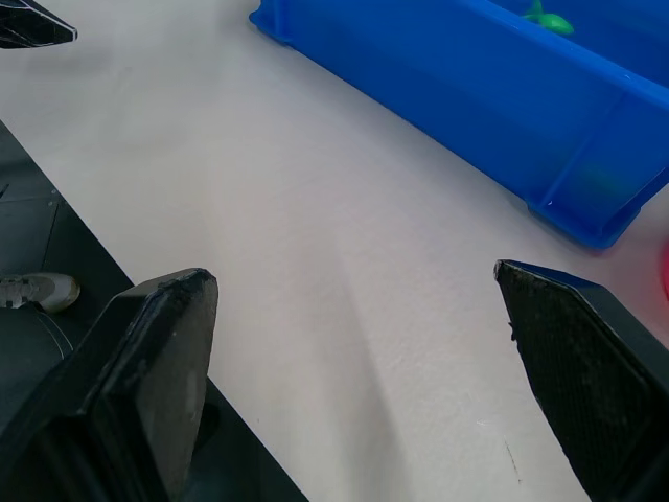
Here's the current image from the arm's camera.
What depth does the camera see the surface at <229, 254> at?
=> 21.5 cm
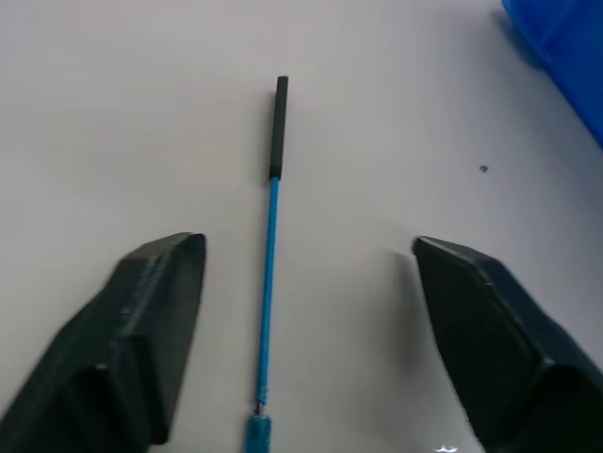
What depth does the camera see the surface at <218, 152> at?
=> 11.7 cm
